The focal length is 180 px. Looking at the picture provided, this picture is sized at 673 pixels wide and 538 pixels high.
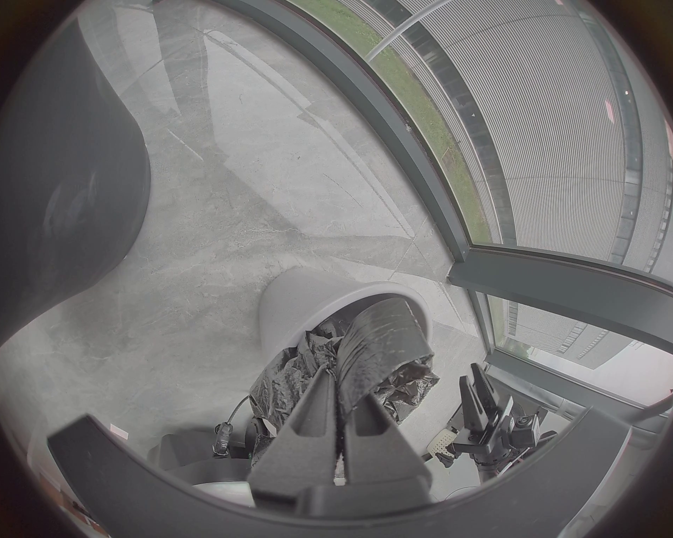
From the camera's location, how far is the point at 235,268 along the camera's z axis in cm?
31.0

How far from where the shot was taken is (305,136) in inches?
12.35

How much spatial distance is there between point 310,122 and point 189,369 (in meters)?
0.573

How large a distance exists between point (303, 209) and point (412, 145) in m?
0.328

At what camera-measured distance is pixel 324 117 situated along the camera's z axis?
32.0cm

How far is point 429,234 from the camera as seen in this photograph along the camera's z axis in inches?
21.06

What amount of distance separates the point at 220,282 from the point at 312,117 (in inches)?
14.82

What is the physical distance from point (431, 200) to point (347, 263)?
0.314 meters

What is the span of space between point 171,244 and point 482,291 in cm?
86.4

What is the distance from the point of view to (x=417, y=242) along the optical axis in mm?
513

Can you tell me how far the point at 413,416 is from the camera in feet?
2.664

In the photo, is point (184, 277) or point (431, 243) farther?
point (431, 243)

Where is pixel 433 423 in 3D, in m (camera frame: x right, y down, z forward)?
(0.772, 1.223, 1.066)

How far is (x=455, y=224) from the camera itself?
525mm

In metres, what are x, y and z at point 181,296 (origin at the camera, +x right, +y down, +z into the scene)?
(-0.283, 0.051, 0.270)

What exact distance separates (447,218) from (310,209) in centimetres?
42.3

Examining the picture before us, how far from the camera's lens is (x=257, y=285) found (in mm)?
334

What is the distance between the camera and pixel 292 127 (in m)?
0.298

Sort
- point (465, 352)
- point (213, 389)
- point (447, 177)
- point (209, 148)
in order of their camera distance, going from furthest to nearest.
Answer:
point (465, 352) > point (447, 177) > point (213, 389) > point (209, 148)

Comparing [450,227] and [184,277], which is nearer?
[184,277]

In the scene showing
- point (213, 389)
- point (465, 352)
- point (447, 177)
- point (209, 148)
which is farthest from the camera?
point (465, 352)

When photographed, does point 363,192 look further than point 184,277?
Yes

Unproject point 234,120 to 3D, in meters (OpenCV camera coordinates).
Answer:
(-0.186, -0.272, 0.247)
